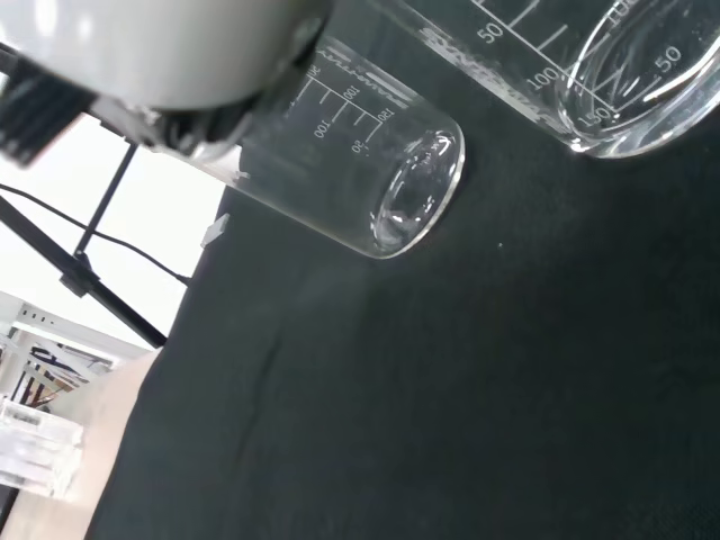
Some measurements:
The z-distance from the camera to the spot at [349, 285] is twenty-eight centimetres.
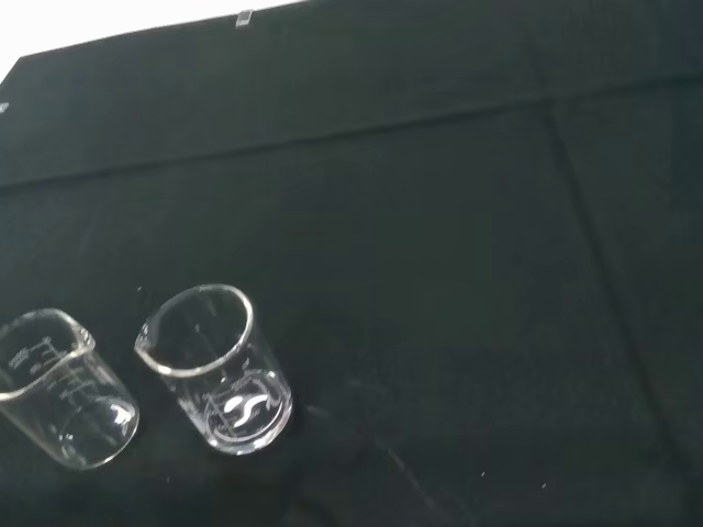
The z-distance from the camera to the spot at [553, 169] is fifty-seven centimetres.
